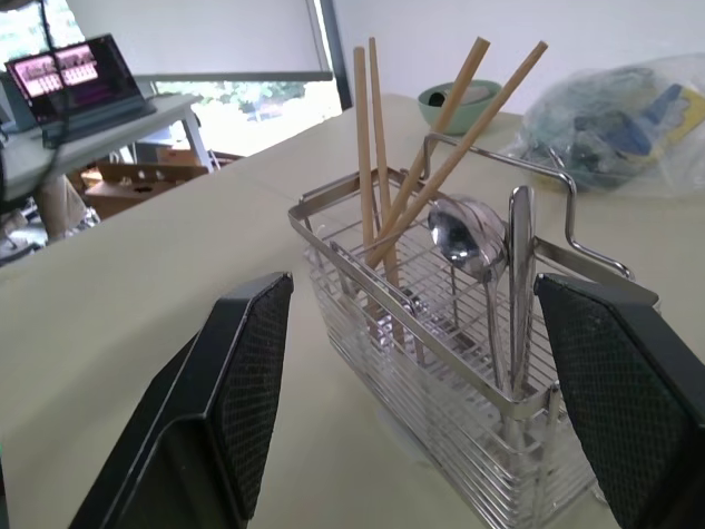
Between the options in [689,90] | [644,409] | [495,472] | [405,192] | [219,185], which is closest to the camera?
[644,409]

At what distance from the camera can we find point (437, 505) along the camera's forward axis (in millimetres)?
264

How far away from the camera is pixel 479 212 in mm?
207

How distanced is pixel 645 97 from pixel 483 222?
1.553ft

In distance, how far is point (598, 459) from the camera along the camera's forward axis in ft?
0.247

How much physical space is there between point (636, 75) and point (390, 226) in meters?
0.461

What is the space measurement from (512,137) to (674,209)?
26.6 cm

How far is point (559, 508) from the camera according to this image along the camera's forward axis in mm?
236

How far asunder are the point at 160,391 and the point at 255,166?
29.89 inches

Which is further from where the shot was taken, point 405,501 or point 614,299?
point 405,501

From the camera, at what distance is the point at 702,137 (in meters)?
0.464

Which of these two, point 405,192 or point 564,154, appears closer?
point 405,192

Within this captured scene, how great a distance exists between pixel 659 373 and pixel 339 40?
1.269 meters

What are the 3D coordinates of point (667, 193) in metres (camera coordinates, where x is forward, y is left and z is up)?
(0.456, -0.329, 0.075)

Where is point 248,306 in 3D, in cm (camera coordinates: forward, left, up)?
(7.6, 1.8, -0.7)

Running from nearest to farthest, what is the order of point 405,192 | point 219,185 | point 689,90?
point 405,192 < point 689,90 < point 219,185

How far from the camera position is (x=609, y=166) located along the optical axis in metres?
0.492

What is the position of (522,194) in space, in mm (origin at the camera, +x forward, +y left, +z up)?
(163, -63, 26)

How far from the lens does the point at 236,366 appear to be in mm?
66

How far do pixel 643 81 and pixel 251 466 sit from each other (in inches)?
25.79

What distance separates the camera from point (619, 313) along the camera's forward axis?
0.239ft

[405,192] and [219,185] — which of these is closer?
[405,192]

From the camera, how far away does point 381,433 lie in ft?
1.024
